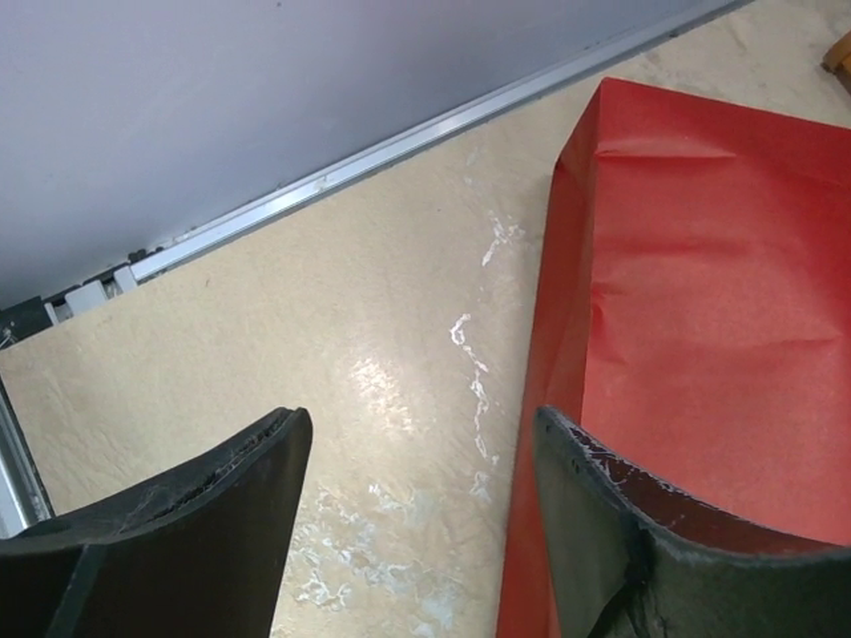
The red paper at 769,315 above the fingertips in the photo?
yes
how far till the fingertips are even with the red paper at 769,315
74 mm
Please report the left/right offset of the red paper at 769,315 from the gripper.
137 mm to the right
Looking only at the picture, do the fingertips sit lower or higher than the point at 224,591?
higher
